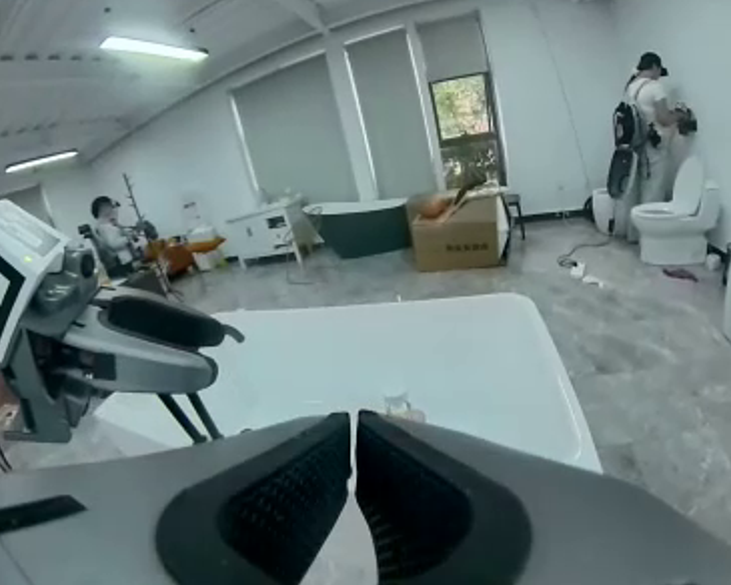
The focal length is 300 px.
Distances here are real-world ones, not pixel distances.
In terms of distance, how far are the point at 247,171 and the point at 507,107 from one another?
3670 mm

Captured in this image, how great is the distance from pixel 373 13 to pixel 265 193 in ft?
9.403

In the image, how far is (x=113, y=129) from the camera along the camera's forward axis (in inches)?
148.20

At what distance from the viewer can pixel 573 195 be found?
334.8 cm

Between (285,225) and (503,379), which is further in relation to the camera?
(285,225)

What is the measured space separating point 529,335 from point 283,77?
4242 mm

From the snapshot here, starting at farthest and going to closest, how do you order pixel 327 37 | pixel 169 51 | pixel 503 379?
pixel 327 37 > pixel 169 51 > pixel 503 379

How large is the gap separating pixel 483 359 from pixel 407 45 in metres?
3.755

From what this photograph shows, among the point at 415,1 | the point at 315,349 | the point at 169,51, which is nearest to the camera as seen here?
the point at 315,349

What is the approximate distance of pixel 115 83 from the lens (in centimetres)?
240.0

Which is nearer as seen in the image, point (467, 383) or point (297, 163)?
point (467, 383)

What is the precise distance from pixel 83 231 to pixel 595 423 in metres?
4.357

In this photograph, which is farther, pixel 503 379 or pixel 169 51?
pixel 169 51

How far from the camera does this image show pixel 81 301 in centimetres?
16.2

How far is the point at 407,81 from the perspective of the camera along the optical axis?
10.493ft

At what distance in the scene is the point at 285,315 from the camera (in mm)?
1343

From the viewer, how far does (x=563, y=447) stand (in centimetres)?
57.7

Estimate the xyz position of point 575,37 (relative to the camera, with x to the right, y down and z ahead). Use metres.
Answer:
(2.544, -2.935, 2.437)

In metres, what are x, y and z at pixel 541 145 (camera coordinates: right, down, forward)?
(2.203, -1.771, 3.188)

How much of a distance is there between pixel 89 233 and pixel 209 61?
105.62 inches

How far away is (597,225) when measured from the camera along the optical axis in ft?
9.243

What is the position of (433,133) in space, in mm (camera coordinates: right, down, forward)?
(875, -1990, 3457)

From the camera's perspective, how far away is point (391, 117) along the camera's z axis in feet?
11.357
